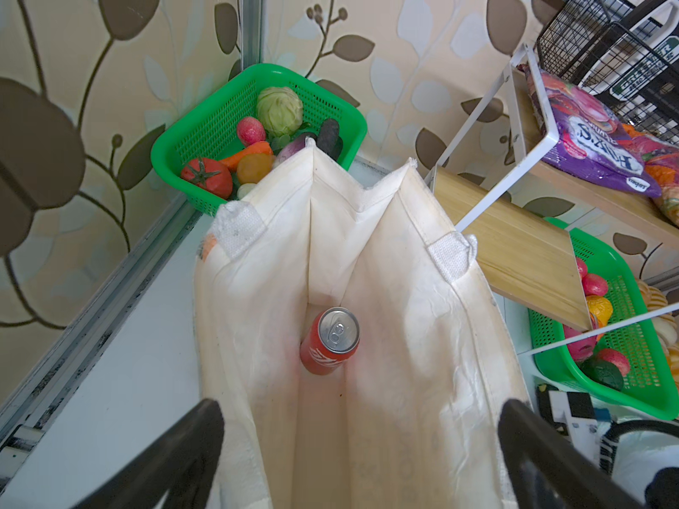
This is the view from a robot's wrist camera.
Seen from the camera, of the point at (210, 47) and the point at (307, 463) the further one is the point at (210, 47).
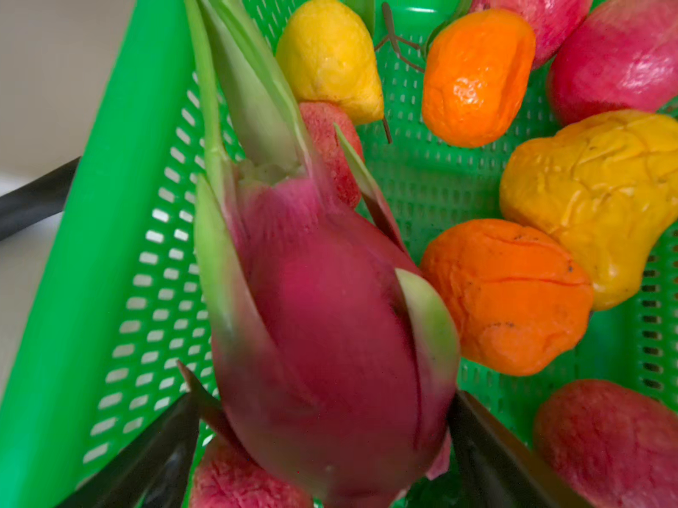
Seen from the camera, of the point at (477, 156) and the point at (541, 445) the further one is the point at (477, 156).
